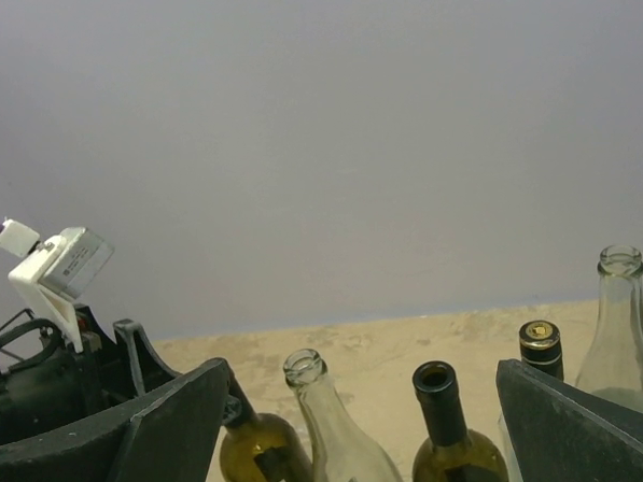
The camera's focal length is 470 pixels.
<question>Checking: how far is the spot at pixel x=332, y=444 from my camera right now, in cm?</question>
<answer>roughly 36.8 centimetres</answer>
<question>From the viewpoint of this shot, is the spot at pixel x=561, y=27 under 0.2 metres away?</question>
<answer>no</answer>
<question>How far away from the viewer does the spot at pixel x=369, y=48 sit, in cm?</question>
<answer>roughly 64.3 centimetres</answer>
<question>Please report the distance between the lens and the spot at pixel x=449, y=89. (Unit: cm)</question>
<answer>roughly 63.8 centimetres</answer>
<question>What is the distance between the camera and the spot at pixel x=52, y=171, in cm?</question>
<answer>roughly 90.8 centimetres</answer>
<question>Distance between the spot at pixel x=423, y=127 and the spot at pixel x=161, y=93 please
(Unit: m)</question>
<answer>roughly 0.416 metres</answer>
